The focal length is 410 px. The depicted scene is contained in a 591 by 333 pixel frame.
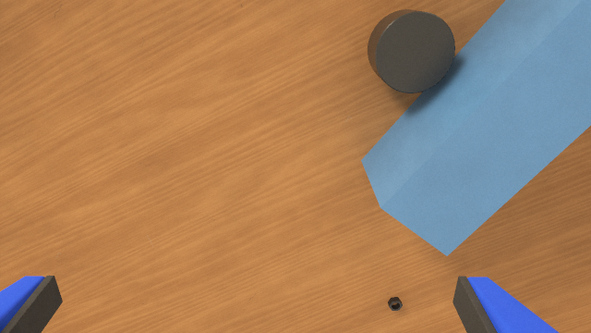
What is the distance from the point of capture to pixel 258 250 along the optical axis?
31.1cm

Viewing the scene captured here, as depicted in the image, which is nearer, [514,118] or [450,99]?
[514,118]

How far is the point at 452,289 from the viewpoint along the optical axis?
12.89 inches

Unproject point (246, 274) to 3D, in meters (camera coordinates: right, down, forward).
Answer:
(-0.039, 0.084, 0.320)

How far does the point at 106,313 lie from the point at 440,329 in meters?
0.276

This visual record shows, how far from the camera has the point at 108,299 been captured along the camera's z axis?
12.91 inches

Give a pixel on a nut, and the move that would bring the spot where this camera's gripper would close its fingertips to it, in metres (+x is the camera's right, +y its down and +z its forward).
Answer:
(395, 306), offset (0.091, 0.080, 0.221)

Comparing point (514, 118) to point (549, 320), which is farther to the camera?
point (549, 320)

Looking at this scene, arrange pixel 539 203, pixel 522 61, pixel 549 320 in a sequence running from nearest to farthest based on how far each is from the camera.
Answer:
pixel 522 61 → pixel 539 203 → pixel 549 320

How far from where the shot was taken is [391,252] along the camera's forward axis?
313mm

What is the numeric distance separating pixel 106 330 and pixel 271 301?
141mm

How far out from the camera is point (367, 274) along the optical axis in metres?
0.321

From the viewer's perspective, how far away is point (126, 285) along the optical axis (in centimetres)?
32.3

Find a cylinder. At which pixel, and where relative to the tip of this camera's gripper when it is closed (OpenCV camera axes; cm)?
(411, 50), offset (7.5, -9.7, 11.8)

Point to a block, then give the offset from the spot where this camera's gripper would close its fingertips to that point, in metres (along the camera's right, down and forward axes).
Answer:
[488, 121], offset (0.105, -0.055, 0.092)

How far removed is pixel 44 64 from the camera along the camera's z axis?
0.837 ft

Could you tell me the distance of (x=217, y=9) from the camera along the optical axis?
243 millimetres

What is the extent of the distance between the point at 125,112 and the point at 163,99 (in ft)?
0.091

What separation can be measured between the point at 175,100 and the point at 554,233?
0.290 m

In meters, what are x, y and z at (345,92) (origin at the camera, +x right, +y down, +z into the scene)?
(0.032, -0.047, 0.264)
